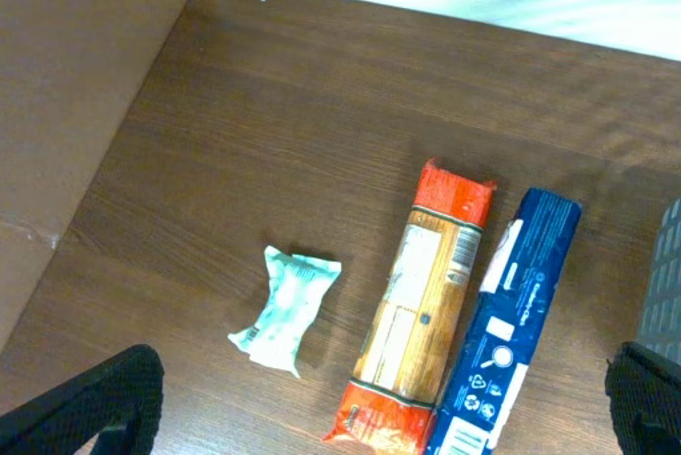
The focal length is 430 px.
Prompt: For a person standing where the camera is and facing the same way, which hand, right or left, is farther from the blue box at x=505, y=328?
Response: Left

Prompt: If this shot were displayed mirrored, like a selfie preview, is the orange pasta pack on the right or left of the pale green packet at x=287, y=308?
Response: Left

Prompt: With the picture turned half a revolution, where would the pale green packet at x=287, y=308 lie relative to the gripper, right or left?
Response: Right

